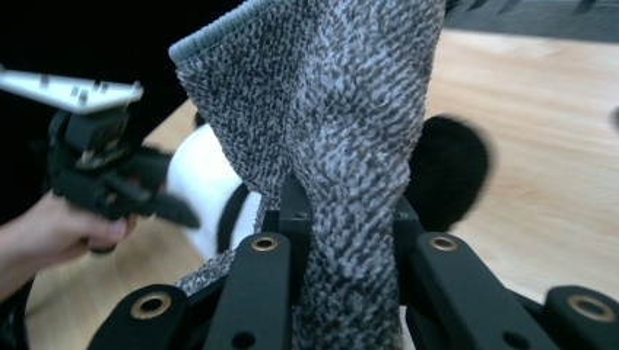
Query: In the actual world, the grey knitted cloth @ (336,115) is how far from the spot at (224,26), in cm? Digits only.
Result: 4.0
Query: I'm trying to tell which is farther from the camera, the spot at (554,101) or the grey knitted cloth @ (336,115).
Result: spot at (554,101)
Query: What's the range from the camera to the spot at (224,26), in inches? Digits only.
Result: 3.4
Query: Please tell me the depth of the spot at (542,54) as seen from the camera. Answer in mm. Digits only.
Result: 323
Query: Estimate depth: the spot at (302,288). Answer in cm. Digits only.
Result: 7.7
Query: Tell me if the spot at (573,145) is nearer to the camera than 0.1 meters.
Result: Nope
